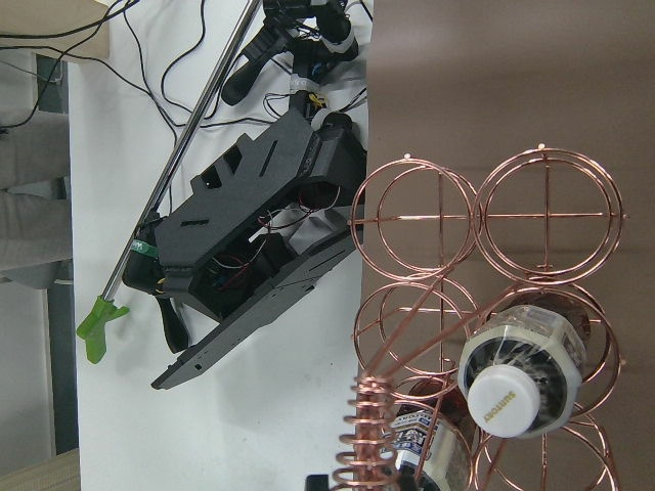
* **range to the point at (x=280, y=65):** 683 millimetres
* **the point at (x=168, y=385) z-depth:** 684 millimetres
* **extra camera distance the point at (x=210, y=180) compared to the point at (x=544, y=73):** 199 millimetres
* **deeper of the point at (x=627, y=114) and the point at (x=445, y=237):** the point at (x=445, y=237)
* **the point at (x=626, y=436) distance to camera:** 423 millimetres
* **straight-line distance the point at (x=168, y=385) to the point at (x=626, y=436):** 562 millimetres
